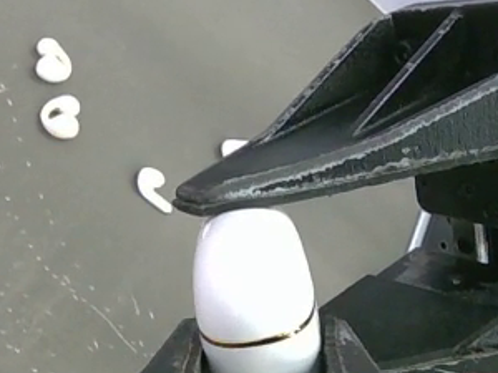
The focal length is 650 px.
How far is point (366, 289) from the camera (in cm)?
18.4
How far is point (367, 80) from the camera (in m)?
0.169
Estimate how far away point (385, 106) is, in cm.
14.8
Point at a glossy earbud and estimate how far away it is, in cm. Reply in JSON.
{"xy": [253, 289], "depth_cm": 11.4}
